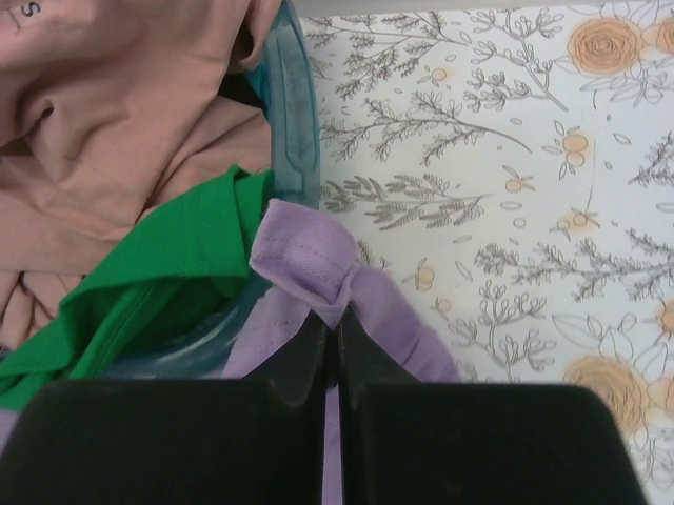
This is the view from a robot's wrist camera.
What's the distance to the spot at (329, 29) from the camera position?
A) 29.7cm
B) 14.2cm
Answer: A) 29.7cm
What's the distance to the spot at (387, 223) from the camera position?
A) 49.9cm
B) 25.4cm
Answer: B) 25.4cm
What's the distance to the spot at (31, 177) from the camera position?
A) 43.6cm
B) 5.0cm
C) 10.2cm
D) 21.1cm
Answer: D) 21.1cm
What's the distance to the spot at (260, 203) from the camera position?
A) 7.8cm
B) 16.2cm
C) 3.8cm
D) 33.5cm
Answer: B) 16.2cm
What's the distance to the spot at (616, 29) from the camera position?
A) 11.9cm
B) 24.7cm
C) 106.5cm
D) 51.3cm
Answer: B) 24.7cm
What's the distance to the spot at (60, 267) from the camera position?
A) 78.1cm
B) 23.8cm
C) 13.2cm
D) 43.2cm
Answer: B) 23.8cm
Please give distance of the spot at (260, 203) from the spot at (173, 202).
A) 1.9cm
B) 6.8cm
C) 3.6cm
D) 12.9cm
Answer: C) 3.6cm
From the camera, how far is the spot at (173, 202)?
A) 16.5cm
B) 11.2cm
C) 35.5cm
D) 24.2cm
Answer: A) 16.5cm
